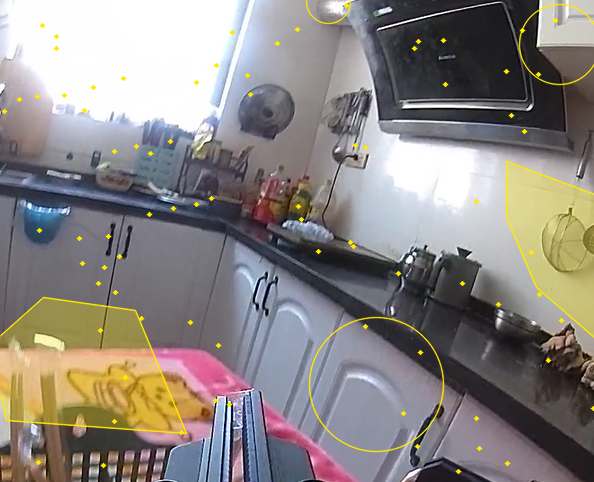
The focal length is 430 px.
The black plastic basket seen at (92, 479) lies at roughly 281 mm from the camera.
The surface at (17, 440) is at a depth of 232 mm.
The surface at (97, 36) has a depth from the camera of 1856 mm.
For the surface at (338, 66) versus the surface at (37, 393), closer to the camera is the surface at (37, 393).
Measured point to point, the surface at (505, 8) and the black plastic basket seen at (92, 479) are 1384 mm apart.
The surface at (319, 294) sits 1085 mm from the camera.
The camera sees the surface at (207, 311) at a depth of 1717 mm.
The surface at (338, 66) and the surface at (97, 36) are 1305 mm apart.
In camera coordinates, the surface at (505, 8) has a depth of 1004 mm.
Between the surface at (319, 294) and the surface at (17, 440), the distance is 890 mm.
